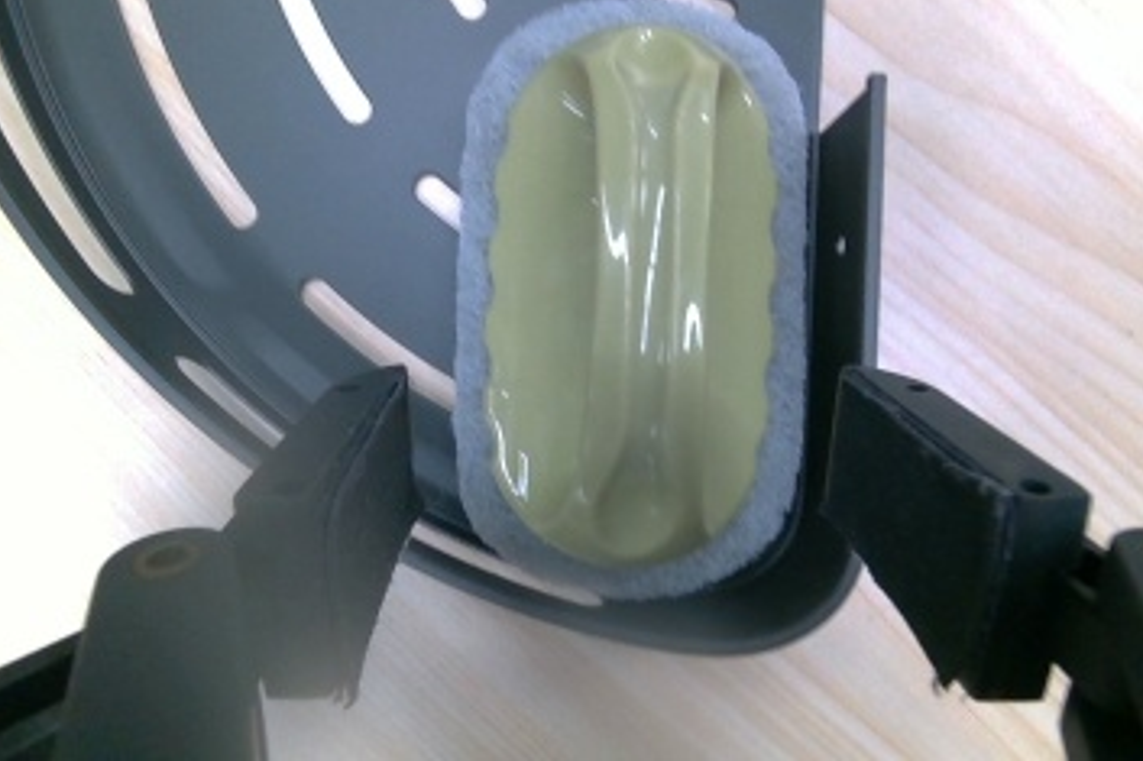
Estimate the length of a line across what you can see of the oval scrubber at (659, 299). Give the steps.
Real size ≈ 7.9 cm
Edge pixels: (461, 294), (804, 303)
Apparent size = √((804 − 461)² + (303 − 294)²) = 343 px
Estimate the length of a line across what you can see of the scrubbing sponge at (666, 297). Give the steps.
Real size ≈ 8.0 cm
Edge pixels: (458, 297), (804, 297)
Apparent size = 804 − 458 = 346 px
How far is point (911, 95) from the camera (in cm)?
18.4
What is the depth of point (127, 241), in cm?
18.2
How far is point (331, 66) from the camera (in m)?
0.184
